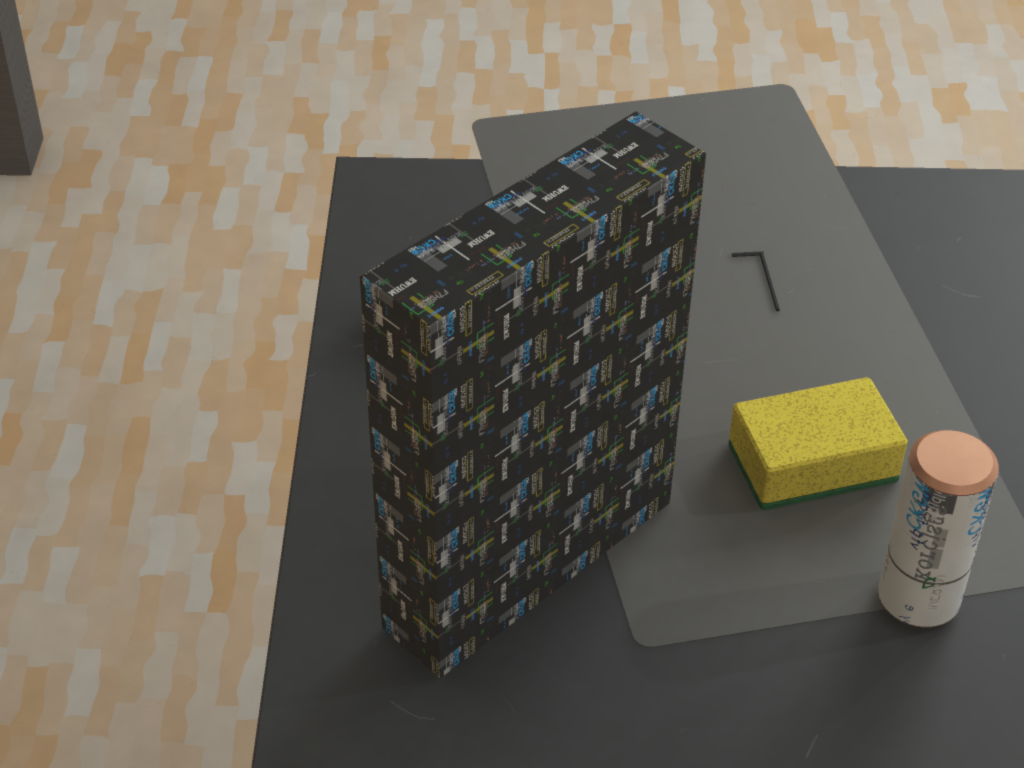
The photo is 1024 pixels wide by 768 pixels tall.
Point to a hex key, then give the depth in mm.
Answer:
(765, 270), 1432 mm

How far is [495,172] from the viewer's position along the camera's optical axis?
1.520 meters

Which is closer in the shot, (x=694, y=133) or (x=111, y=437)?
(x=694, y=133)

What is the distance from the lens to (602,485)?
3.864 ft

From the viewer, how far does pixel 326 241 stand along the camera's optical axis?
1.457 meters

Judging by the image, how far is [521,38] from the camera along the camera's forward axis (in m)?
2.900

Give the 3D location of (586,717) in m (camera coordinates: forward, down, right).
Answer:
(1.139, 0.204, 0.046)

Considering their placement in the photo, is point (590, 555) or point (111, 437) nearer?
point (590, 555)

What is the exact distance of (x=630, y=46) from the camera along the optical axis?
288.7 centimetres

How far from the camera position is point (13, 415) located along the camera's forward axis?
2.305 m

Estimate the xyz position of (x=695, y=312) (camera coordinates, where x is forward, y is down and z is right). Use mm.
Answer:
(1401, -54, 138)

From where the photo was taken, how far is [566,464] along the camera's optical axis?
1129mm

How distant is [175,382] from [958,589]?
138.3 centimetres

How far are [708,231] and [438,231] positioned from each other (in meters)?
0.508

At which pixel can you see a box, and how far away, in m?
(528, 385), 1.048 m

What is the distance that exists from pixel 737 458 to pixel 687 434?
0.043 meters

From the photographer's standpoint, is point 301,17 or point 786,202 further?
point 301,17

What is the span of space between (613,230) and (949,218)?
1.791ft

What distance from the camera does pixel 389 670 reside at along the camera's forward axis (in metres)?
1.163
